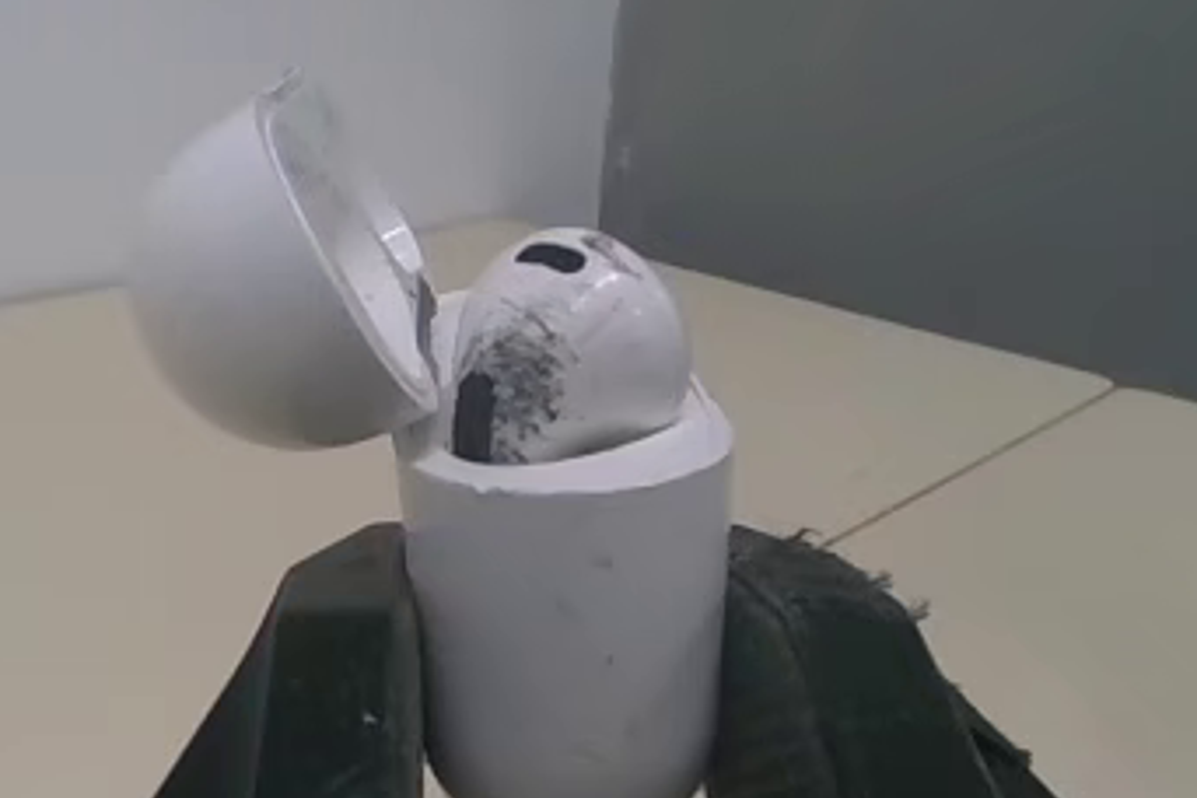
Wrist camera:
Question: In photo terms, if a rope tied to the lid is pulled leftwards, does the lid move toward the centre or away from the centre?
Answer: away from the centre

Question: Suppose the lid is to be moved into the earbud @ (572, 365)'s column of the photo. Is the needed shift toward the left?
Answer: no

